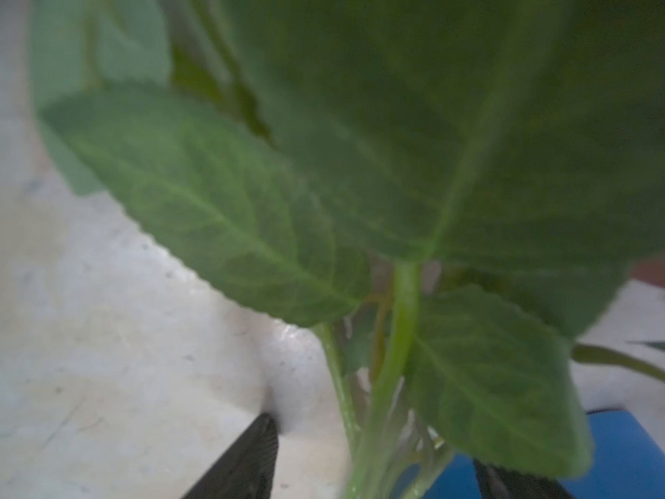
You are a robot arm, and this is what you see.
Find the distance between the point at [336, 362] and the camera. 0.080 metres
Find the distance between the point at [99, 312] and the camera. 0.068 metres
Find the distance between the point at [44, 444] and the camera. 0.087 metres
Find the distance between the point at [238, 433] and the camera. 0.093 metres
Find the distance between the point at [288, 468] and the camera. 0.104 metres
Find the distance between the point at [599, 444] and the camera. 0.101 metres
